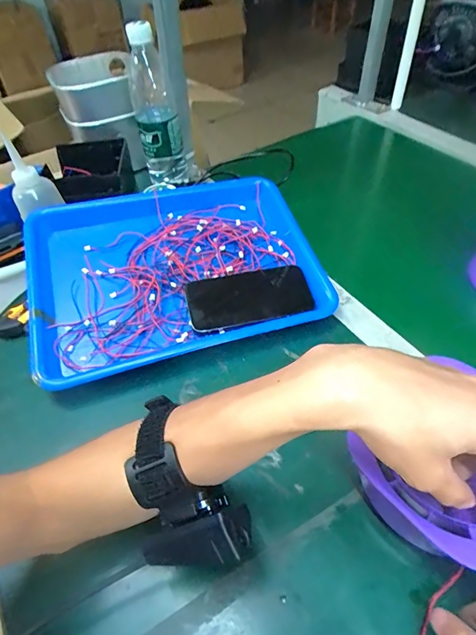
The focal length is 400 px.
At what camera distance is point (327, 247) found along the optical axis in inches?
42.06

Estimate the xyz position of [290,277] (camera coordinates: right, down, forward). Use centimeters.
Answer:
(6.2, -4.7, 47.2)

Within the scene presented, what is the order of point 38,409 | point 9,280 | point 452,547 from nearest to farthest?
point 452,547 → point 38,409 → point 9,280

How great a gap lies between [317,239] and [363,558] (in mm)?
866

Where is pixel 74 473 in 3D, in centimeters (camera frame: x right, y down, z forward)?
(-10.9, 10.3, 26.4)

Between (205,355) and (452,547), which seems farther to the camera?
(205,355)

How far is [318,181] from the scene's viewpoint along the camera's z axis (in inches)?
37.97

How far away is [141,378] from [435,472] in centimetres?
28.8

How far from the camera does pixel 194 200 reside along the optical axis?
549 millimetres

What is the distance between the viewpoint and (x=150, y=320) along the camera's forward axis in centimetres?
45.2

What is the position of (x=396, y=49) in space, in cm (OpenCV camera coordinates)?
(30.8, -52.0, 77.3)

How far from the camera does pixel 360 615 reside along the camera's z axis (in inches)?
11.12

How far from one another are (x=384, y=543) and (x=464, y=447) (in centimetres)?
15.3

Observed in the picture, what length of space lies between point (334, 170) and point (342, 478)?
2.566ft

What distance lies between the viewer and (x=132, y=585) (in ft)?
0.999

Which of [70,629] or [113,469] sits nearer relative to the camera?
[113,469]

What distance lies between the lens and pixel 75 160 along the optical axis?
64.7 centimetres

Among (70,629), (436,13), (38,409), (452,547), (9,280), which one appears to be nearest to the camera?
(452,547)

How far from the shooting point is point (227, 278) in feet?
1.557

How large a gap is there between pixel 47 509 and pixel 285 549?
0.585ft

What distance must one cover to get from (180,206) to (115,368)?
0.844 feet

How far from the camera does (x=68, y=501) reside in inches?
10.19

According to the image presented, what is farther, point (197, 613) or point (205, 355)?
point (205, 355)
